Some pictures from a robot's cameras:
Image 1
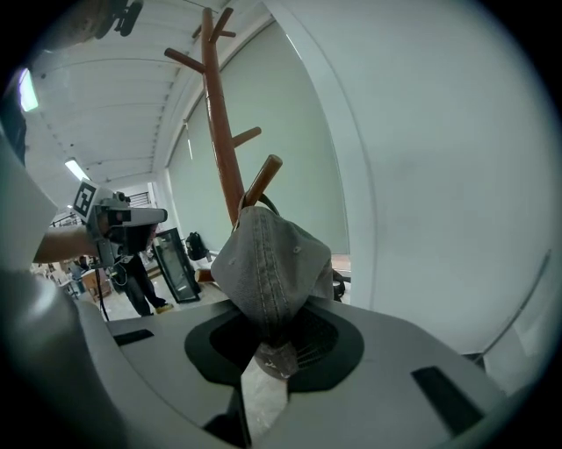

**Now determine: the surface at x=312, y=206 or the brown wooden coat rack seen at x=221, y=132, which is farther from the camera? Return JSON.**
{"answer": "surface at x=312, y=206"}

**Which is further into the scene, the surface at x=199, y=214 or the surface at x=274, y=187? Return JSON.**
{"answer": "surface at x=199, y=214"}

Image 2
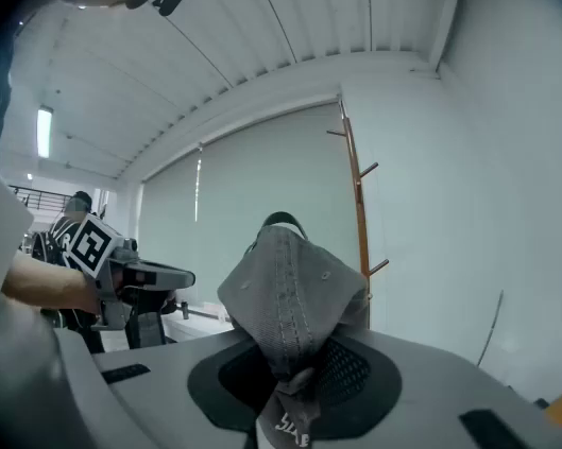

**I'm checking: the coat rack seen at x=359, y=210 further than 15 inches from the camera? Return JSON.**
{"answer": true}

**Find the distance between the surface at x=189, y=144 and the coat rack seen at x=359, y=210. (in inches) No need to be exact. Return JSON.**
{"answer_in": 85}

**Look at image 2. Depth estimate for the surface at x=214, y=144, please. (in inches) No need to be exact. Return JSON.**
{"answer_in": 68}

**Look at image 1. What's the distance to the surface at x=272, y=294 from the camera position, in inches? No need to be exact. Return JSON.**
{"answer_in": 3}

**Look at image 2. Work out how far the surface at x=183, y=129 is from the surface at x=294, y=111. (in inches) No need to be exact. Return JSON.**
{"answer_in": 54}

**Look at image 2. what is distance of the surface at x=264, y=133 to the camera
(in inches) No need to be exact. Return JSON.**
{"answer_in": 58}

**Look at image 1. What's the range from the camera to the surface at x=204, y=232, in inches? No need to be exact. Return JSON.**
{"answer_in": 69}

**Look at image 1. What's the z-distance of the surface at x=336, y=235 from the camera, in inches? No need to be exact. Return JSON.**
{"answer_in": 28}

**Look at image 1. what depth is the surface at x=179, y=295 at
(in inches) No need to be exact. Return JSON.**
{"answer_in": 60}

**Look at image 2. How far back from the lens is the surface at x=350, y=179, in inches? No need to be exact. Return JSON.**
{"answer_in": 44}

